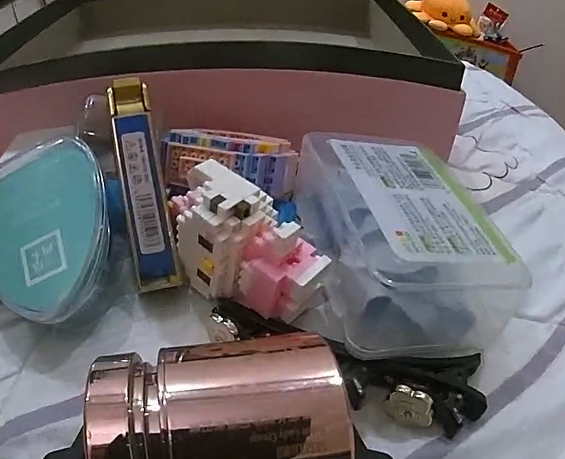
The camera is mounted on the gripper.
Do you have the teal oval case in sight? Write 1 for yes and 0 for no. 1
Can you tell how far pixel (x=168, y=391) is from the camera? 8.0 centimeters
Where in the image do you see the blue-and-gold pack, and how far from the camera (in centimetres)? (x=140, y=194), 14.1 centimeters
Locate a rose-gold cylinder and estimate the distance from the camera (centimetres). (x=216, y=434), 7.6 centimeters
